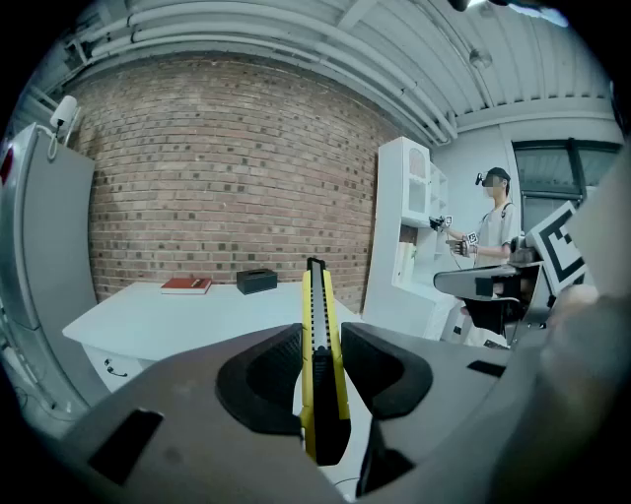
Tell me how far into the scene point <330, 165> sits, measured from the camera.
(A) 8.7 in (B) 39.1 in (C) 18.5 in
(B)
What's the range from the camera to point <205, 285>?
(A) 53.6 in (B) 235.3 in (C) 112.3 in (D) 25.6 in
(D)
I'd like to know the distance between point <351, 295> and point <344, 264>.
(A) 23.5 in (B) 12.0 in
(B)
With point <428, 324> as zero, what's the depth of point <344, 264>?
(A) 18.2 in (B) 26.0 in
(A)
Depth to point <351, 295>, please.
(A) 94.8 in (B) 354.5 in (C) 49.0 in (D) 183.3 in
(C)
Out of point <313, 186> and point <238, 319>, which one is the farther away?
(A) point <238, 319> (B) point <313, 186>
(B)
